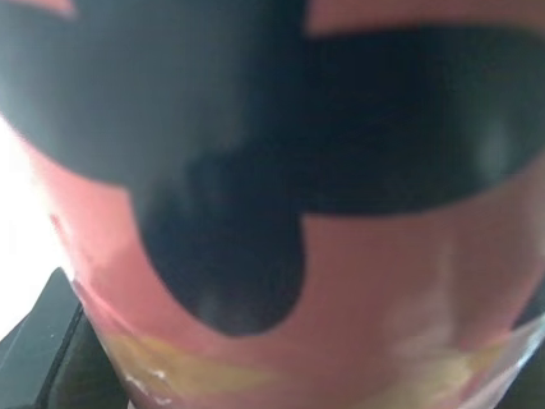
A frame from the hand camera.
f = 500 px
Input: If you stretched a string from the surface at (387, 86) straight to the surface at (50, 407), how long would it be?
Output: 49 mm.
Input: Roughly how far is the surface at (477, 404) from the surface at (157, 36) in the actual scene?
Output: 55 mm.
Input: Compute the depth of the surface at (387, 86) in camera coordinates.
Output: 39 mm.
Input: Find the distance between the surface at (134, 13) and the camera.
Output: 38 mm.
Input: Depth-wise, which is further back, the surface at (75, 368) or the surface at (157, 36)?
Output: The surface at (75, 368).
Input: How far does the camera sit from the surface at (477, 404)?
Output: 60 mm.
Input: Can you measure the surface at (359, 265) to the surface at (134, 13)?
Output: 29 mm.
